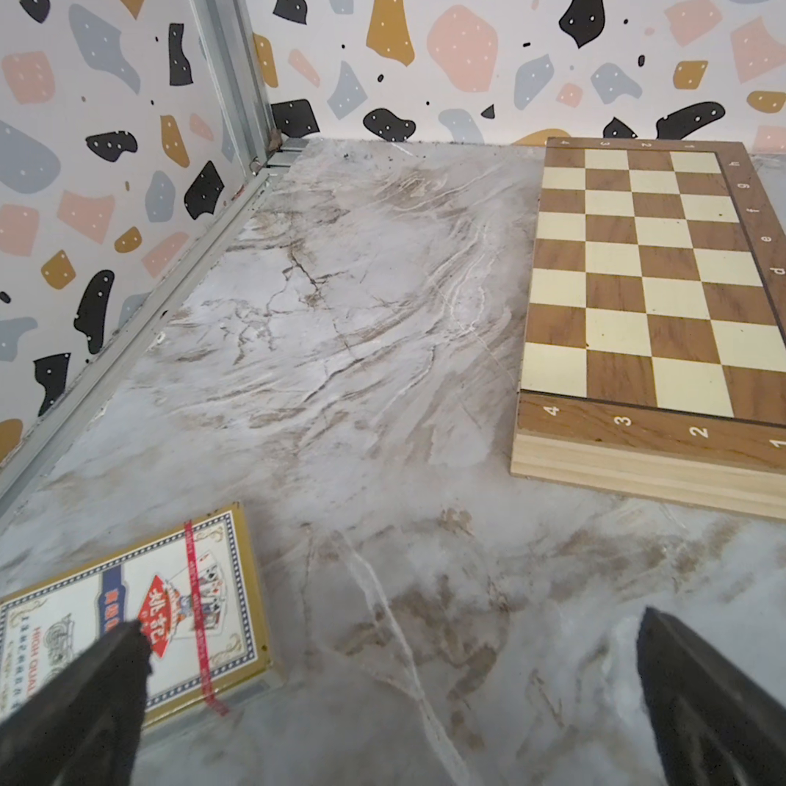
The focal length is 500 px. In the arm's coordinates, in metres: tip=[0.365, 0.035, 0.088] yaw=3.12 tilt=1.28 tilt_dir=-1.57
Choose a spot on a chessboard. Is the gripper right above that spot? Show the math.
Chessboard: at (690, 398)
Where the gripper would land: (412, 740)
Offset right in the picture ≈ 0.107 m
Offset up in the picture ≈ 0.090 m
Picture right, in the arm's axes = (cos(yaw), sin(yaw)) = (cos(3.12), sin(3.12)) = (-1.000, 0.022)
Picture up, in the arm's axes = (-sin(yaw), cos(yaw)) = (-0.022, -1.000)
Move = offset right × picture right + offset up × picture up = 0.107 × (-1.000, 0.022) + 0.090 × (-0.022, -1.000) = (-0.109, -0.088) m
Goal = tip + move = (0.365, 0.035) + (-0.109, -0.088) = (0.256, -0.053) m
Length of the move = √((-0.109)² + (-0.088)²) = 0.140 m
Lined up (within 0.02 m)? 0.140 ≥ 0.02, so no
